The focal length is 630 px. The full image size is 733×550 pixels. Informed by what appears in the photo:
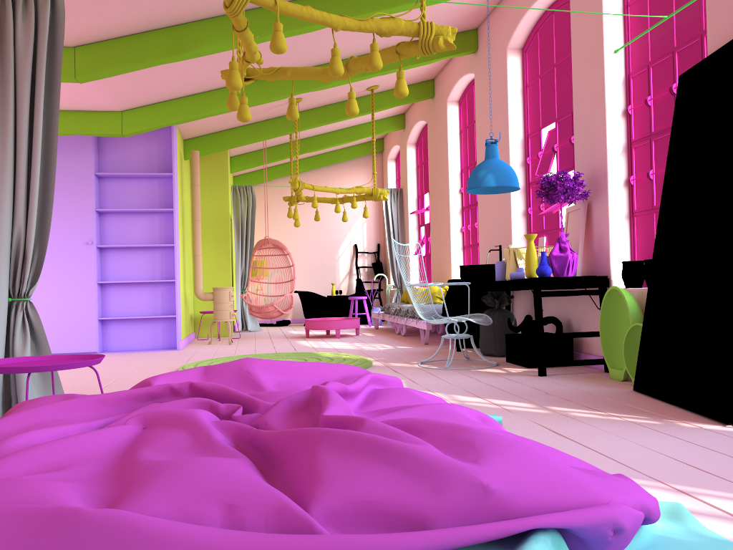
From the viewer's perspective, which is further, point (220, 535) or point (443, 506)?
point (443, 506)

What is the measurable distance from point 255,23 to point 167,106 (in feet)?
7.48

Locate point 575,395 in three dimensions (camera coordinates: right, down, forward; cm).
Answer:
(142, 77, 431)

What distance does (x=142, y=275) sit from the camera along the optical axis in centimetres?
854

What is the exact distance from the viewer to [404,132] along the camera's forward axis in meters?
12.4

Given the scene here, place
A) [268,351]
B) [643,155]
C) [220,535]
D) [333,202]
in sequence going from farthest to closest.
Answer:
[333,202] > [268,351] > [643,155] > [220,535]

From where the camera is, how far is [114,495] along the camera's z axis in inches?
49.3

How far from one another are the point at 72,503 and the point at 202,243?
9737mm

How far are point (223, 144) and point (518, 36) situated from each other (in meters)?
4.68

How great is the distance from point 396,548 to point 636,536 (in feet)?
3.39

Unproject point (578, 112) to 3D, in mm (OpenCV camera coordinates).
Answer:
(1949, -1561, 5848)

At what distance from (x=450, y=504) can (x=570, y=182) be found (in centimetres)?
457

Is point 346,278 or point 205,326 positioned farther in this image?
point 346,278

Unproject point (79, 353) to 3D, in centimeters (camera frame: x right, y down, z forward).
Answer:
(-369, 91, 816)

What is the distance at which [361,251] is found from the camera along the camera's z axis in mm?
14280

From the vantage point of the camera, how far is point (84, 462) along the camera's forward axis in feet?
5.04

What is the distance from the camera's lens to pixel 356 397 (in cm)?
216

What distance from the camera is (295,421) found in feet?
5.76

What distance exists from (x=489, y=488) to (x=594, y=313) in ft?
15.4

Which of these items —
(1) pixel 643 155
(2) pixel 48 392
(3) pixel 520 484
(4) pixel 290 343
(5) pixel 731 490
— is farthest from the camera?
(4) pixel 290 343

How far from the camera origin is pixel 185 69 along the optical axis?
22.3 ft

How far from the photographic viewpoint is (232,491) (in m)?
1.22

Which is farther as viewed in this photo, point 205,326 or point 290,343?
point 205,326
